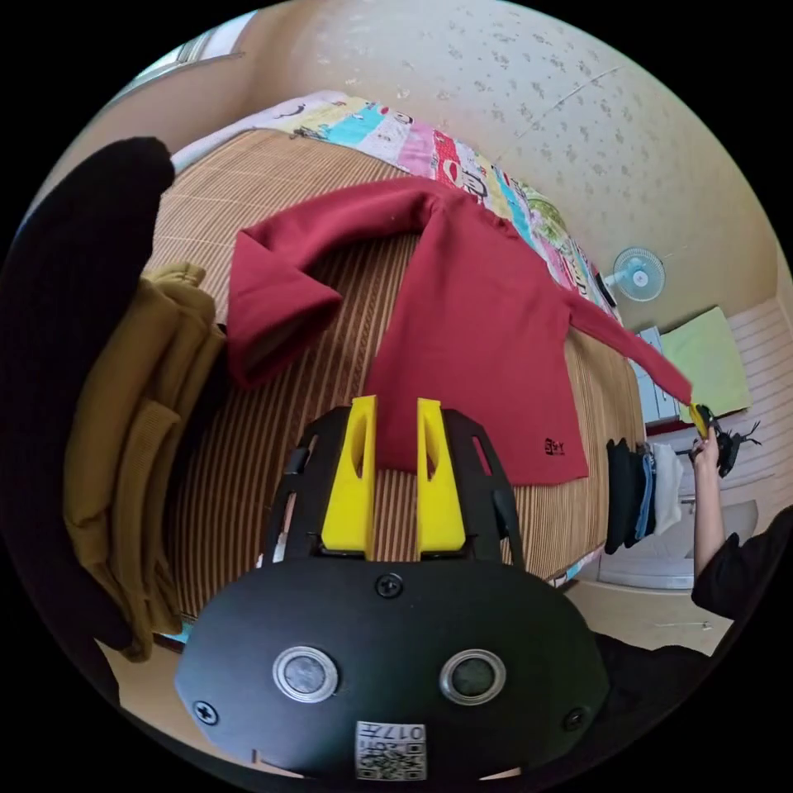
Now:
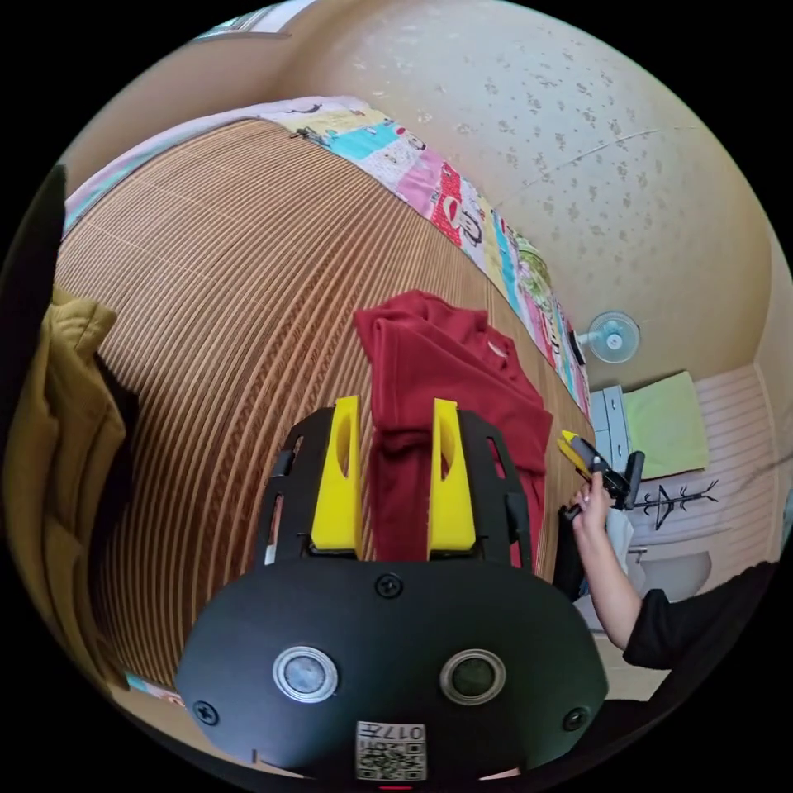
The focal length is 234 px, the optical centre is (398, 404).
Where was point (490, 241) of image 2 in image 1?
[496, 194]
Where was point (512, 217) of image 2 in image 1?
[514, 169]
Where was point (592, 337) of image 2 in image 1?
[618, 277]
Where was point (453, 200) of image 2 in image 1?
[452, 162]
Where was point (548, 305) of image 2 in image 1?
[568, 248]
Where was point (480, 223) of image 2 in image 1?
[483, 179]
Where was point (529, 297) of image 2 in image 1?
[547, 242]
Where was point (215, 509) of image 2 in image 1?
[296, 425]
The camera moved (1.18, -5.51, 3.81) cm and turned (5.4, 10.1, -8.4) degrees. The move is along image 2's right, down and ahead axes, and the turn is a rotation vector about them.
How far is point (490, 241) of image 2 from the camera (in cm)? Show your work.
Match in image 1: (496, 194)
Lens distortion: too large to triangulate
Depth ~ 60.6 cm
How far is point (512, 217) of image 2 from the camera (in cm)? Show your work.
Match in image 1: (514, 169)
Lens distortion: too large to triangulate
Depth ~ 80.2 cm
